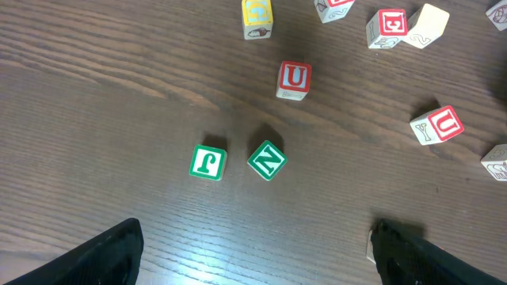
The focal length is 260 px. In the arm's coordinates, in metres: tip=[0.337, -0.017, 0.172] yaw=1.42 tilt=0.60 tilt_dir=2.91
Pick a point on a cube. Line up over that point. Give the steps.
Cube: at (386, 27)
Where the gripper would land: (243, 198)
Offset right in the picture: about 0.147 m
Offset up in the picture: about 0.180 m
Picture right, in the arm's axes = (cos(yaw), sin(yaw)) = (cos(1.42), sin(1.42)) = (0.150, 0.989)
Picture up, in the arm's axes = (-sin(yaw), cos(yaw)) = (-0.989, 0.150)
Move = offset right * picture right + offset up * picture up = 0.147 * (0.150, 0.989) + 0.180 * (-0.989, 0.150) = (-0.156, 0.172) m
New position = tip + move = (0.337, -0.017) + (-0.156, 0.172) = (0.181, 0.155) m
Length of the move = sqrt((-0.156)^2 + 0.172^2) = 0.232 m
Lined up already (within 0.02 m)? 0.232 >= 0.02, so no
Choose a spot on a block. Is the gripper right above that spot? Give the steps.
Block: at (437, 126)
Where the gripper would land: (243, 198)
Offset right in the picture: about 0.196 m
Offset up in the picture: about 0.075 m
Picture right, in the arm's axes = (cos(yaw), sin(yaw)) = (cos(1.42), sin(1.42)) = (0.150, 0.989)
Picture up, in the arm's axes = (-sin(yaw), cos(yaw)) = (-0.989, 0.150)
Move = offset right * picture right + offset up * picture up = 0.196 * (0.150, 0.989) + 0.075 * (-0.989, 0.150) = (-0.045, 0.205) m
New position = tip + move = (0.337, -0.017) + (-0.045, 0.205) = (0.292, 0.188) m
Length of the move = sqrt((-0.045)^2 + 0.205^2) = 0.210 m
Lined up (within 0.02 m)? 0.210 >= 0.02, so no
